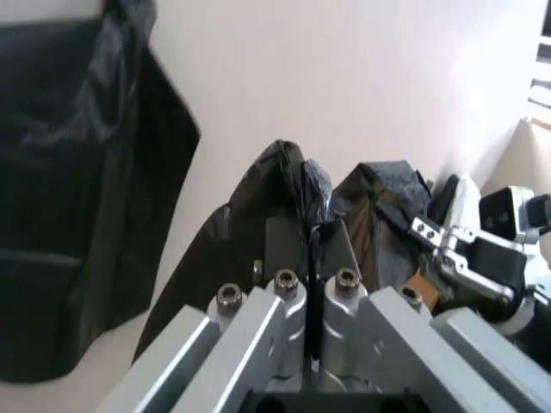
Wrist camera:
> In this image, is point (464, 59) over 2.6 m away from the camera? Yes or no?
No
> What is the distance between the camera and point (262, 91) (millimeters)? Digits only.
572
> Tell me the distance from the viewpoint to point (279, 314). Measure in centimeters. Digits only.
8.0
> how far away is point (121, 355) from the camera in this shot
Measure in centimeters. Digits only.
58.0
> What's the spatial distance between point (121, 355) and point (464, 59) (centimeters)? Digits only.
146.6
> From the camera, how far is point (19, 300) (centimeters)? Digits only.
33.6
